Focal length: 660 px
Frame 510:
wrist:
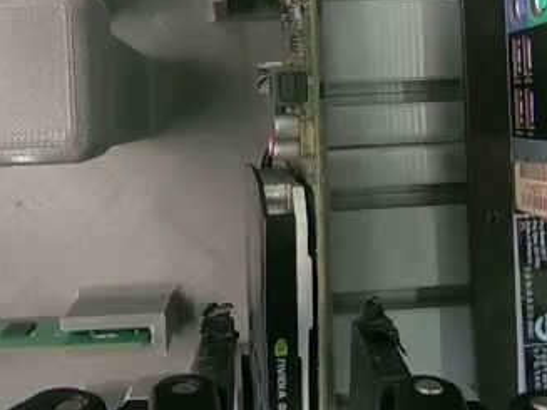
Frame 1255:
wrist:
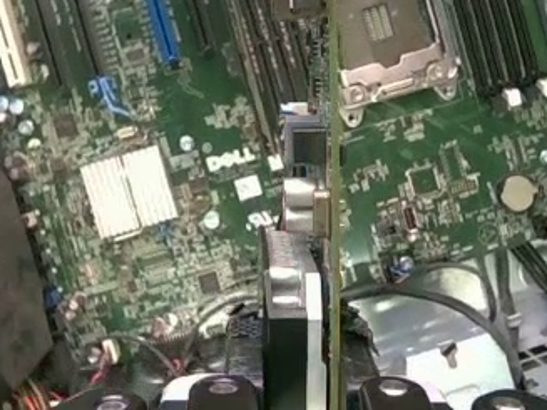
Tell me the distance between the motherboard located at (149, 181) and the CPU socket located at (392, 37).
about 15.6 cm
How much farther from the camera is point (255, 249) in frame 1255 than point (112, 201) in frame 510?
13.0 cm
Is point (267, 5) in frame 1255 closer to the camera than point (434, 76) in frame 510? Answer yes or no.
no
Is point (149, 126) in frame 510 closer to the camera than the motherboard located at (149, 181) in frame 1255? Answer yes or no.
yes
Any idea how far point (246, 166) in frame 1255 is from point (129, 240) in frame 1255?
about 7.7 cm
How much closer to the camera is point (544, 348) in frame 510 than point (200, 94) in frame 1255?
11.5 cm
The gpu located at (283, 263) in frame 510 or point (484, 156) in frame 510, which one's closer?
the gpu located at (283, 263) in frame 510
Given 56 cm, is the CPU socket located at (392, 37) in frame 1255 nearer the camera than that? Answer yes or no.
yes
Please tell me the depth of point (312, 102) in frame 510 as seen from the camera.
about 16.9 cm
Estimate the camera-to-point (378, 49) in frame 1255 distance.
about 36.1 cm
